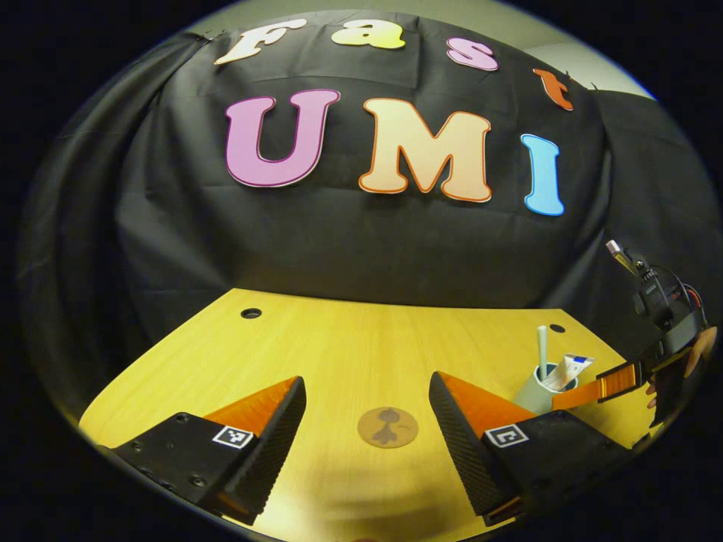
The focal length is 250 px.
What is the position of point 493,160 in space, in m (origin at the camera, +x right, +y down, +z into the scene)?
(0.342, -0.331, 0.500)

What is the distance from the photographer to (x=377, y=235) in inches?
22.90

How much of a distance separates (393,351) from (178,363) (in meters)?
0.402

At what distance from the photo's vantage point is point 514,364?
377 mm

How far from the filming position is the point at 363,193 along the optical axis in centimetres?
54.1

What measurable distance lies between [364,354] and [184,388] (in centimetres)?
32.1

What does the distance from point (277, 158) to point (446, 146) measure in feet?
1.360

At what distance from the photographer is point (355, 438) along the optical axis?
21.7cm

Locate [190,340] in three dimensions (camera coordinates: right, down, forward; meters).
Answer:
(-0.346, 0.156, 0.376)

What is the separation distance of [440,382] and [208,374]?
1.177 ft

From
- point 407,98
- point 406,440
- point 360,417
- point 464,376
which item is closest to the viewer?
point 406,440

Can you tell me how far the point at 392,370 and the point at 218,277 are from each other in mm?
561

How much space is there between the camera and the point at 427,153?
1.649 ft

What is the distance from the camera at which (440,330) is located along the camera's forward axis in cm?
51.0

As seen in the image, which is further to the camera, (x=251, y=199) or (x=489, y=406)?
(x=251, y=199)

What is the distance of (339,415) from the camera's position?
0.253 m

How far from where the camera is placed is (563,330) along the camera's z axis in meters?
0.505

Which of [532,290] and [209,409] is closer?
[209,409]

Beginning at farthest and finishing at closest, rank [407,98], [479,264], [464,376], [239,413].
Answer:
[479,264] → [407,98] → [464,376] → [239,413]

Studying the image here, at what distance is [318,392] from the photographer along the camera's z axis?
29.4 centimetres

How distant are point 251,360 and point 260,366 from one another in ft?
0.082

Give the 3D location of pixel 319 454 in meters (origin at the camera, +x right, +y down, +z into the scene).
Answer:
(-0.049, 0.228, 0.188)

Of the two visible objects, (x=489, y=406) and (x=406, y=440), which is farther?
(x=406, y=440)
